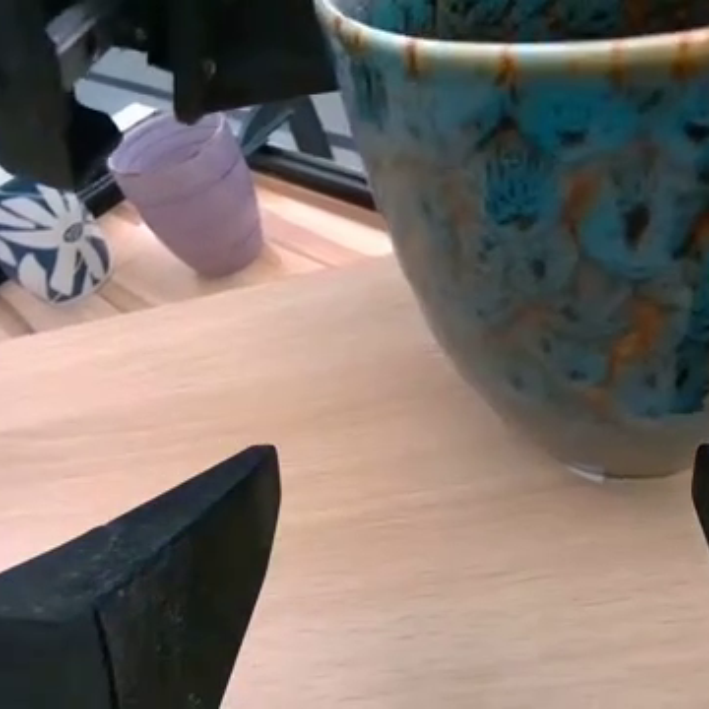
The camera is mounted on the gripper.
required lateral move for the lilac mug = left
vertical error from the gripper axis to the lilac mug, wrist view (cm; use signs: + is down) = -1.1
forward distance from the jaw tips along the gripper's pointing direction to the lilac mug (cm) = 35.8
